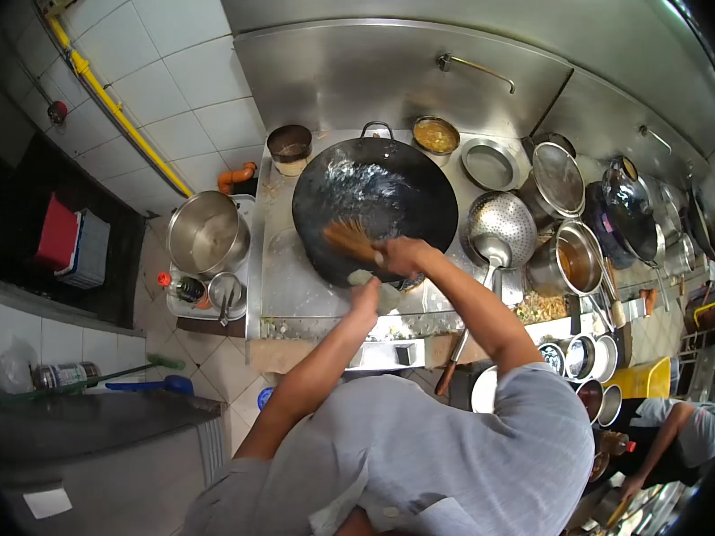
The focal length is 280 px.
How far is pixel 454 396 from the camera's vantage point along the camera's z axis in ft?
3.219

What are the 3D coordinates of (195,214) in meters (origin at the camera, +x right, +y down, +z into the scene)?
(-0.544, -0.174, 0.797)

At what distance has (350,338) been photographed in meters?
0.484

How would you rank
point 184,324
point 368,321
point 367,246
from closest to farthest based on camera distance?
point 368,321 → point 367,246 → point 184,324

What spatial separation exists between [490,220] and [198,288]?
947 millimetres

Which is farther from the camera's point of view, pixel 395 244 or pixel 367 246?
pixel 367 246

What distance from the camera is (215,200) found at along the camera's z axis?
2.653 ft

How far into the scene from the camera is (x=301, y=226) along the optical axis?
696 mm

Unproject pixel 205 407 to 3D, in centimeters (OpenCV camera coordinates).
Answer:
(-85.6, 80.9, 124.4)

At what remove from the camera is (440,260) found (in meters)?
0.481

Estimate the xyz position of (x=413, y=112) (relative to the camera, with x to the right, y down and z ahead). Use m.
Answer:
(0.242, -0.652, 1.013)

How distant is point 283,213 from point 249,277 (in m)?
0.243

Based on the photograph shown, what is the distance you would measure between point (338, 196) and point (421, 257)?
1.310ft

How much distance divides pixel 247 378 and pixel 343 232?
114.5cm

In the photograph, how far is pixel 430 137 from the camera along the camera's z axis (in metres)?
0.876

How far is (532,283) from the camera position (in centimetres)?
80.3

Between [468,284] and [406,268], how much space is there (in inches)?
4.99

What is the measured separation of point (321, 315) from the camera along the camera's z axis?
0.809 m

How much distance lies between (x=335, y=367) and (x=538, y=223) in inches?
30.45

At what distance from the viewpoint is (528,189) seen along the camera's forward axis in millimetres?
773

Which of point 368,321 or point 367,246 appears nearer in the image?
point 368,321

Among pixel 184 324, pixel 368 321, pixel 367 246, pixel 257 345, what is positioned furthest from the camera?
pixel 184 324

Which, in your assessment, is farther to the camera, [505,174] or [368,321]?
[505,174]
